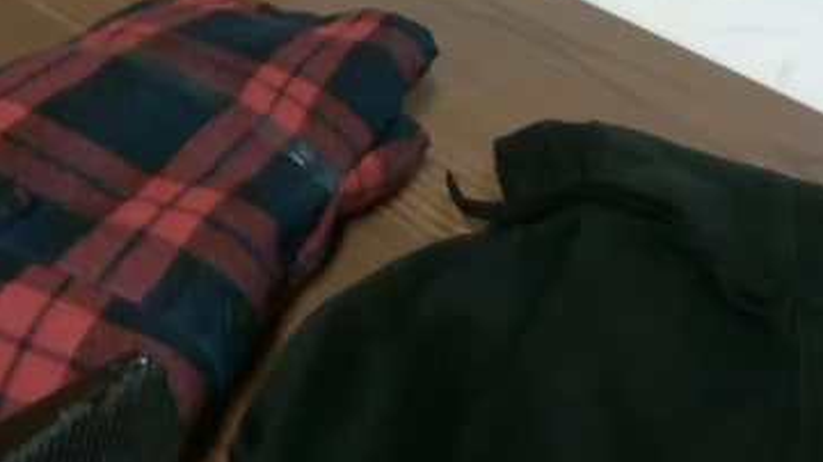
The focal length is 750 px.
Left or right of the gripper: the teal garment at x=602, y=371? right
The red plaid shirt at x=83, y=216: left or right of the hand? left
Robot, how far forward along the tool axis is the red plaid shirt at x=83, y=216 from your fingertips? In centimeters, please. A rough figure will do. 13 centimeters
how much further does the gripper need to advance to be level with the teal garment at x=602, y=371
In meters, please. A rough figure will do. 0.12 meters
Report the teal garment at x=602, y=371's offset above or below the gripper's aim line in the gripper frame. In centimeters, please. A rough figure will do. 11 centimeters down
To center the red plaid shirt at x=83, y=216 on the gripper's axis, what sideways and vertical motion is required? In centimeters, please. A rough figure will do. 14 centimeters left, 6 centimeters down
